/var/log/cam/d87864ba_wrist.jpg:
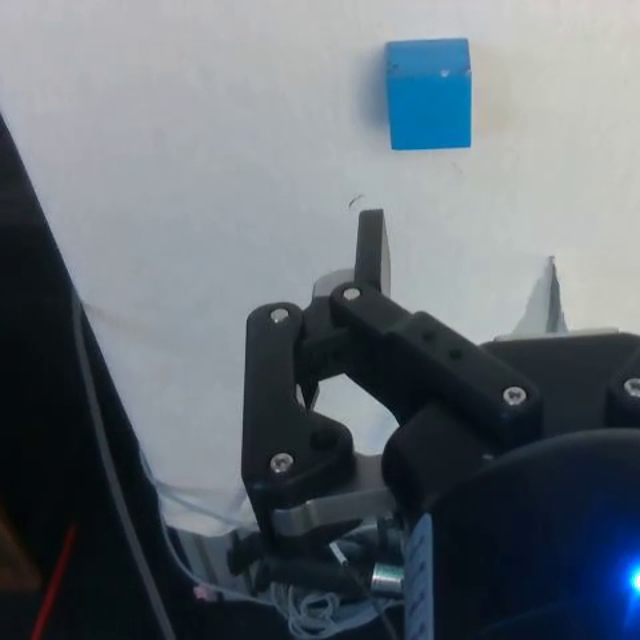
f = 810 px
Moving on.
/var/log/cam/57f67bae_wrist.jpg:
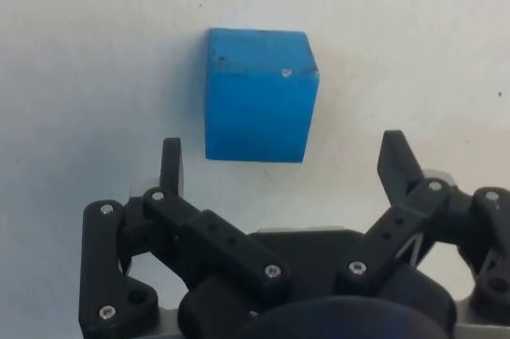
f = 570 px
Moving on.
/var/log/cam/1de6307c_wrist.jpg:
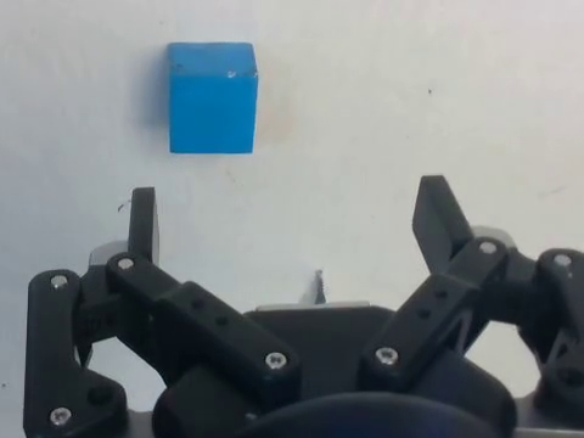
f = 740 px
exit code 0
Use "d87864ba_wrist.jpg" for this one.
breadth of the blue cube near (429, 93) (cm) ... 5.0
